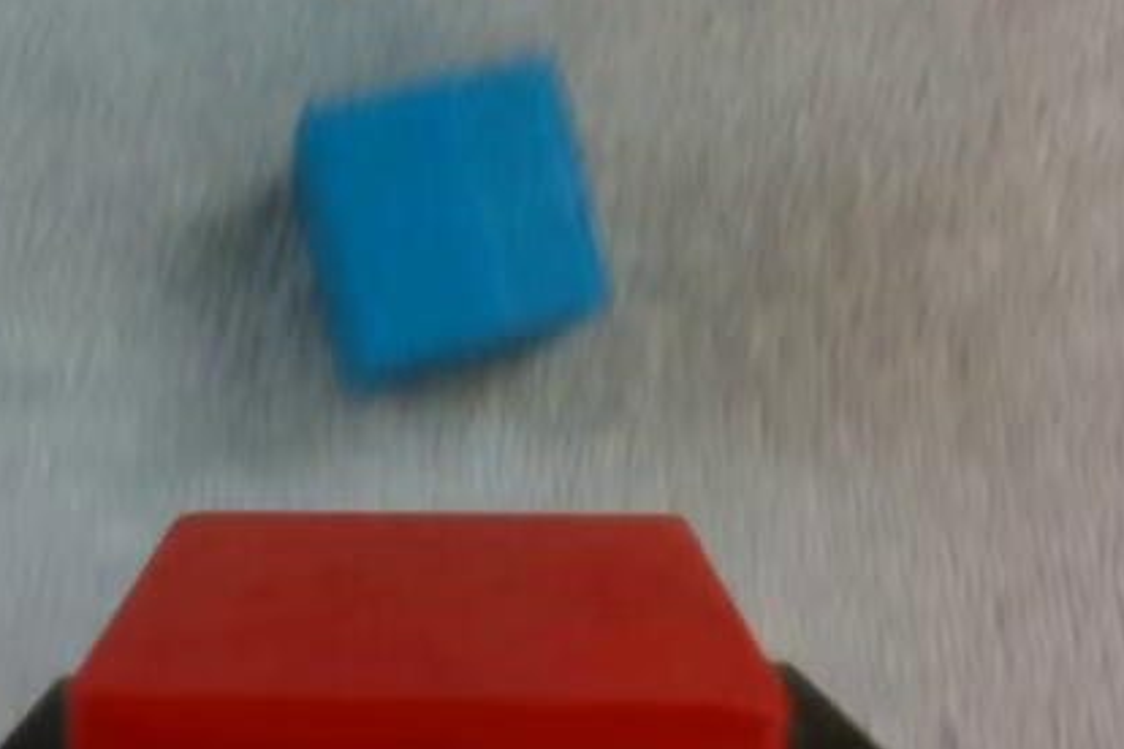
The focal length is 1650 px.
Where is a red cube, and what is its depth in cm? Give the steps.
Pixel: (359, 728)
Edge pixels: (69, 728), (783, 728)
Size in the image = 783 - 69 = 714 px
Actual size ≈ 3.7 cm
Distance = focal length · actual size / size in the image = 1650 · 3.7 / 714 = 8.6 cm
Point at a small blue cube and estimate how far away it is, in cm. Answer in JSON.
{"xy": [438, 191], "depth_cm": 24.8}
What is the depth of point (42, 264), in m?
0.28
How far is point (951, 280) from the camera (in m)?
0.30
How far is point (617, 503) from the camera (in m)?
0.29
